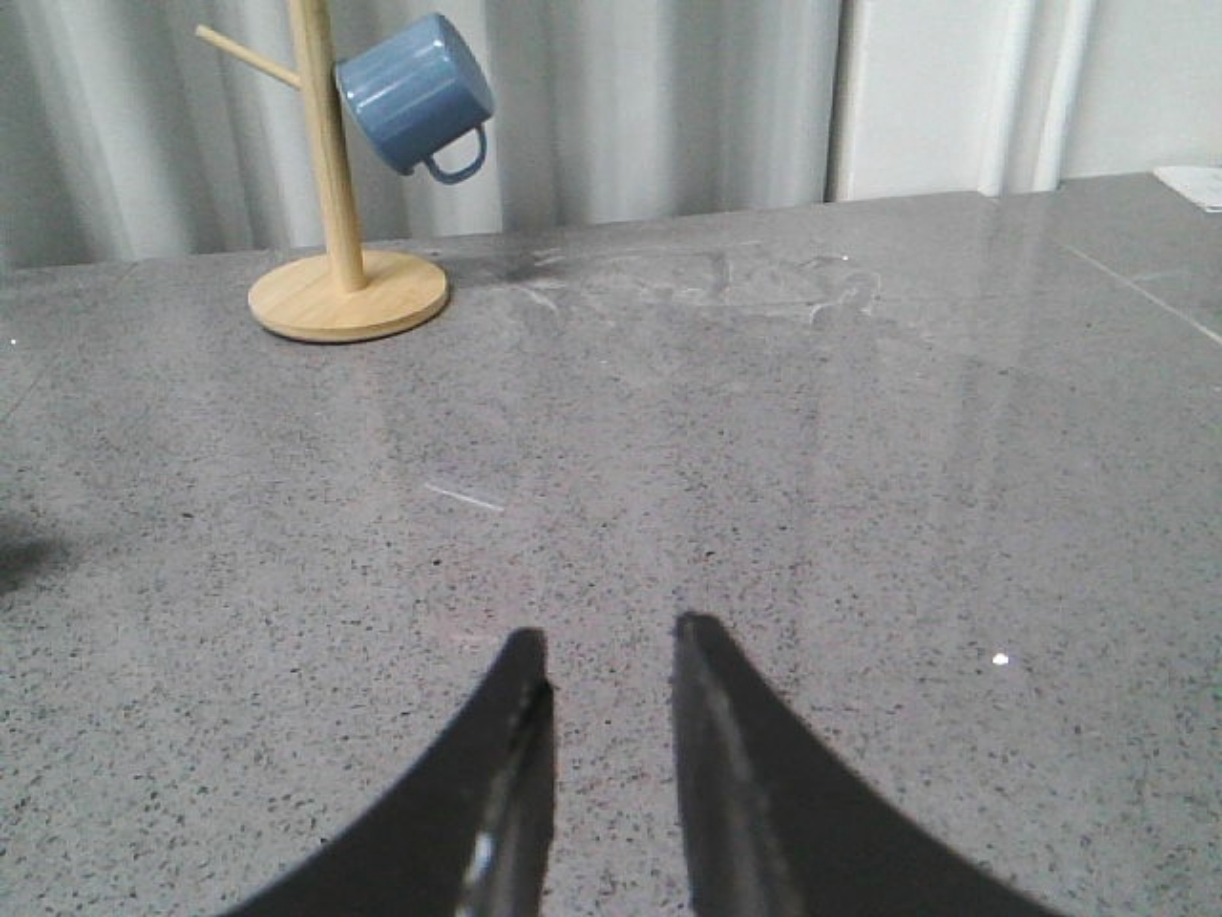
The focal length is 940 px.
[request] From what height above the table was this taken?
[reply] The lens's height over the table is 24.7 centimeters.
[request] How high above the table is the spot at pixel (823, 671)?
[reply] Relative to the table, the height of the spot at pixel (823, 671) is 0.0 centimeters.
